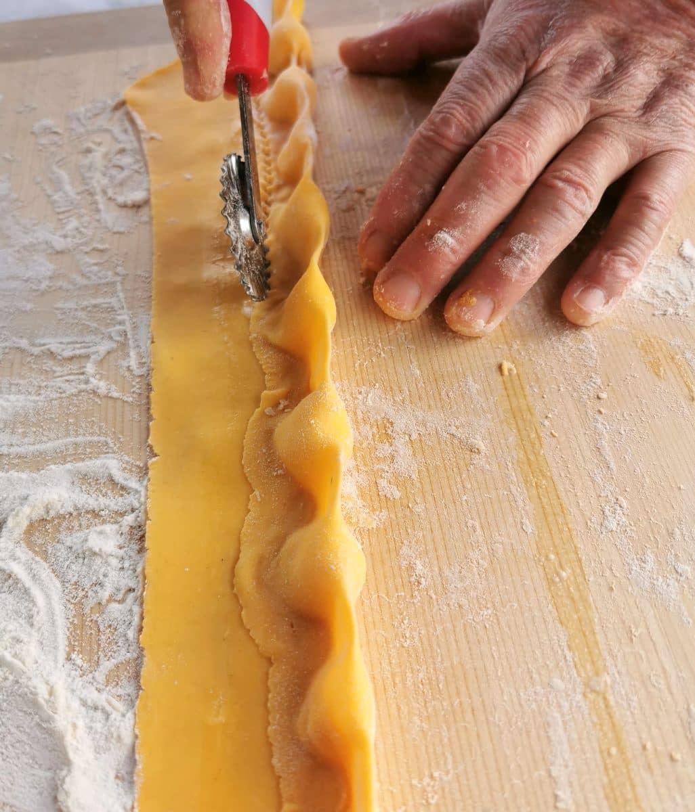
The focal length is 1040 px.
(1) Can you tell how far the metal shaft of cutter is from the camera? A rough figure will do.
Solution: 38 centimetres
